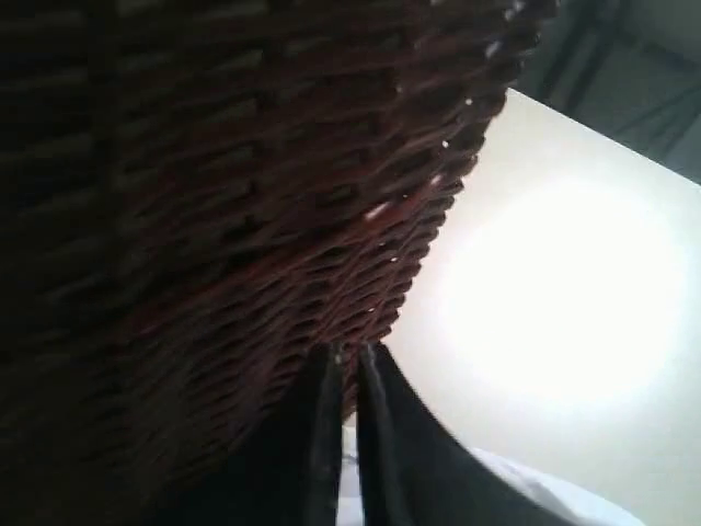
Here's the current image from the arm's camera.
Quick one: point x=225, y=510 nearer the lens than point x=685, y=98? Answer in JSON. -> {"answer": true}
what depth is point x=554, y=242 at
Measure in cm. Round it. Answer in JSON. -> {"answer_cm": 56}
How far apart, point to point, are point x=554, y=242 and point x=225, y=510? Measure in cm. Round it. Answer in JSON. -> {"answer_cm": 55}
